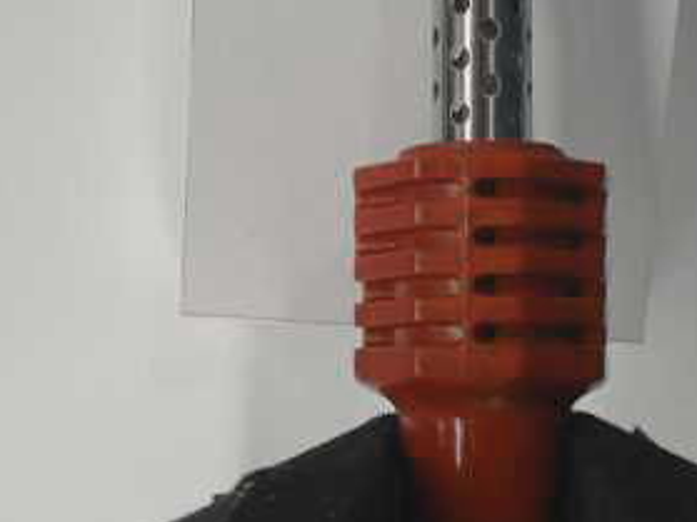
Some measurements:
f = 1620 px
> How far into the scene is the point at (x=500, y=370), counting from the camera? No need to be exact.
14 cm
> Where along the depth axis is the point at (x=271, y=508), counting from the camera? No need to be exact.
12 cm
> Which has the lower depth value, the point at (x=418, y=350) or the point at (x=63, y=243)?
the point at (x=418, y=350)
> Of the two, the point at (x=186, y=248) and the point at (x=463, y=385), which is closest to the camera?
the point at (x=463, y=385)
> Say whether the point at (x=500, y=468) is located less than 7 cm from the camera that shot this. (yes/no)
no
